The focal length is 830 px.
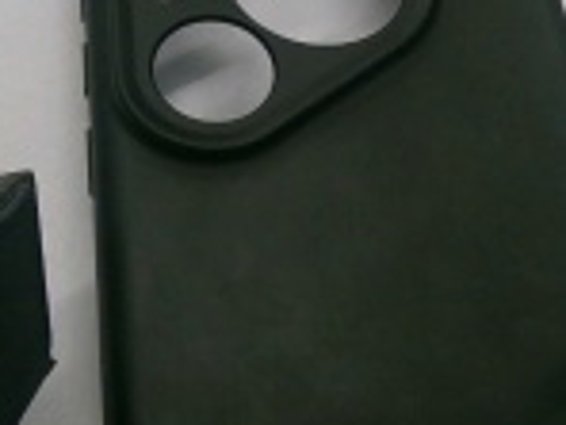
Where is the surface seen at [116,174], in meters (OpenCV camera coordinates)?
(-0.023, -0.005, 0.116)

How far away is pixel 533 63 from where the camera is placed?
13.0 cm

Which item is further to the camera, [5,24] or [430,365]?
[5,24]

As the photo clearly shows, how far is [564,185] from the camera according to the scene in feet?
0.401

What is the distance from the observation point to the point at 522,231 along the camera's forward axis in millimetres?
118

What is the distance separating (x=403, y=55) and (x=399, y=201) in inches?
0.97

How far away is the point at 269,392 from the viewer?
106mm

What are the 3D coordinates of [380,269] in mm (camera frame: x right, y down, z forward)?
(13, 8, 114)

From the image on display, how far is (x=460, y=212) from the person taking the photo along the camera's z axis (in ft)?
0.389

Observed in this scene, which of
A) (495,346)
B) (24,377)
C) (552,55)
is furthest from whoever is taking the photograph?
(552,55)

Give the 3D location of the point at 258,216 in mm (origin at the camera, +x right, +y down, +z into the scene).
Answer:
(-3, 1, 115)

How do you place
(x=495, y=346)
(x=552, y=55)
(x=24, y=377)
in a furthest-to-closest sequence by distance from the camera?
(x=552, y=55), (x=495, y=346), (x=24, y=377)

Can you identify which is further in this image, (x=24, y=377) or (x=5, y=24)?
(x=5, y=24)

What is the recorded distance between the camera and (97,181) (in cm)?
11.8

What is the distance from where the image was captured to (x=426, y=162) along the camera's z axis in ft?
0.397

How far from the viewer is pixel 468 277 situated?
4.52 inches

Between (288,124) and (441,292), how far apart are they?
3.2 cm

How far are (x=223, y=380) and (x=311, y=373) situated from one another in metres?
0.011

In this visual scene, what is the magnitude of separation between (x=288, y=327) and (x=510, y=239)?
3.5 cm

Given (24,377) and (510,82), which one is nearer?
(24,377)

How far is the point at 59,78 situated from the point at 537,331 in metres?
0.081

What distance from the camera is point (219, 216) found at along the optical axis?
0.375 ft
